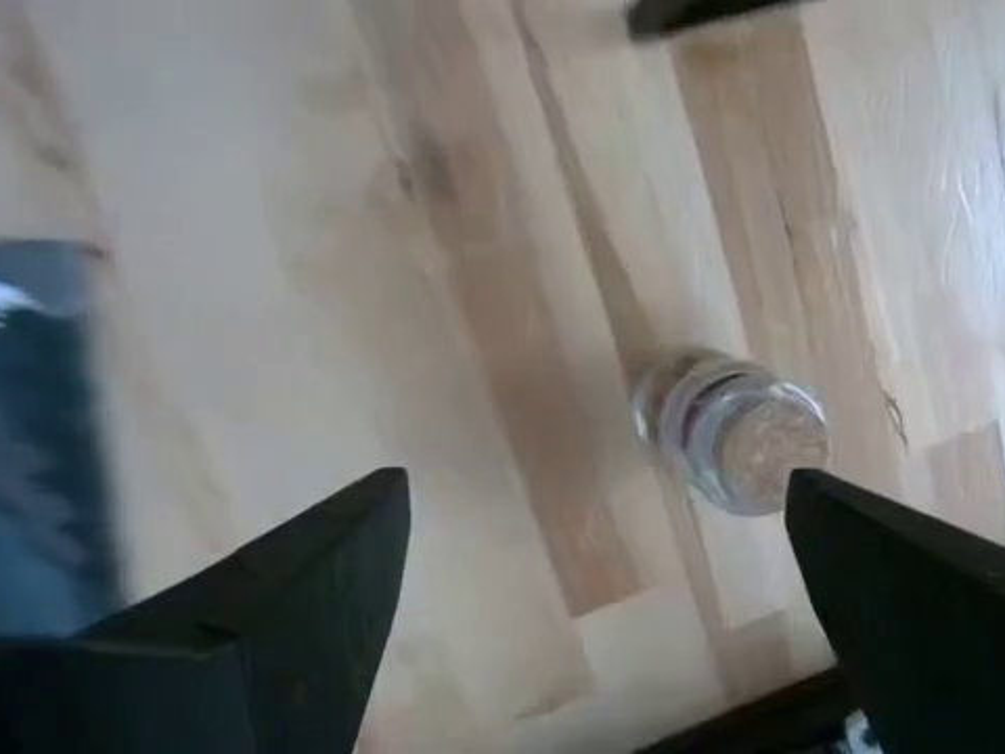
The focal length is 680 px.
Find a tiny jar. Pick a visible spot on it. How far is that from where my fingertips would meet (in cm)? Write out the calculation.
Where the fingertips would meet: at (605, 495), depth ≈ 10.9 cm
Tiny jar: at (735, 432), depth ≈ 18.7 cm
Forward = object depth - fingertip depth = 18.7 - 10.9 = 7.8 cm
Right of the fingertips ≈ 4.4 cm
Down from the fingertips ≈ -0.4 cm
Straight-line distance = √(forward² + right² + down²) = √(7.8² + 4.4² + (-0.4)²) = 9.0 cm
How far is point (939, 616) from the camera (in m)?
0.072
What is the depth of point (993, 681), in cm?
6.5
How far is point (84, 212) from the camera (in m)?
0.189
